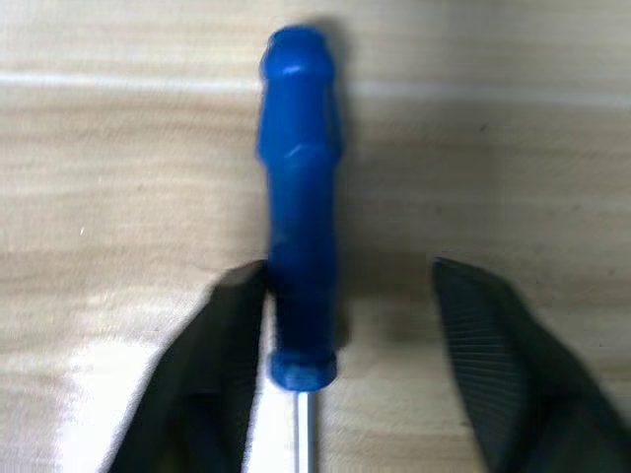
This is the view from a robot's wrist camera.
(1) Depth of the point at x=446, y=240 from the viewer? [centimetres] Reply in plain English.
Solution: In this image, the depth of the point at x=446, y=240 is roughly 11.0 centimetres.
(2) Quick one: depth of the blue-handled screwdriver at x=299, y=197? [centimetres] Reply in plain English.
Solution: The blue-handled screwdriver at x=299, y=197 has a depth from the camera of 9.9 centimetres.
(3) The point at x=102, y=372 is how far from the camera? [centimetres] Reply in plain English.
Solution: The range from the camera to the point at x=102, y=372 is 11.3 centimetres.
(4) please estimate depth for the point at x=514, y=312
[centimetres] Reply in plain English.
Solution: From the look of it, the point at x=514, y=312 is 7.3 centimetres from the camera.
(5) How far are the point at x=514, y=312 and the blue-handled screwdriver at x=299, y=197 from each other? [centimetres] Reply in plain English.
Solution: Going straight from the point at x=514, y=312 to the blue-handled screwdriver at x=299, y=197 covers 5.5 centimetres.
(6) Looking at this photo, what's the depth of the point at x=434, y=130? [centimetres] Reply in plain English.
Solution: In this image, the depth of the point at x=434, y=130 is roughly 11.0 centimetres.
